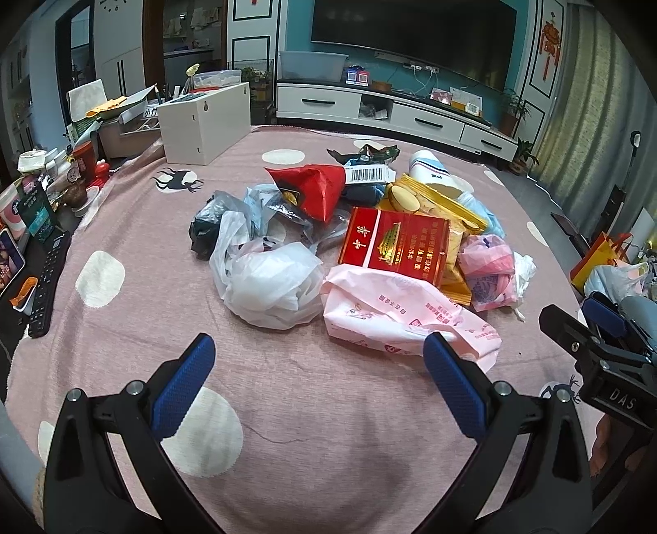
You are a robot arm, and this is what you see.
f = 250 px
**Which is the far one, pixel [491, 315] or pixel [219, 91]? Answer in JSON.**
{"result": "pixel [219, 91]"}

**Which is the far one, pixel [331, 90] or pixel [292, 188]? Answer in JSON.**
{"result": "pixel [331, 90]"}

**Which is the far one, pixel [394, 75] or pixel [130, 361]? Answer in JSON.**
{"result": "pixel [394, 75]"}

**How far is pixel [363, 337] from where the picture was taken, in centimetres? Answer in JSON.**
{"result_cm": 16.2}

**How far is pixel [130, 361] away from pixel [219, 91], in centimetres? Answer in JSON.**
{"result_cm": 42.3}

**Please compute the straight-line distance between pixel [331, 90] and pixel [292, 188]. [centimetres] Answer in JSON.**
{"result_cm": 169.7}

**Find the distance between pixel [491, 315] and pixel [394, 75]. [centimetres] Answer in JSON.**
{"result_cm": 207.7}

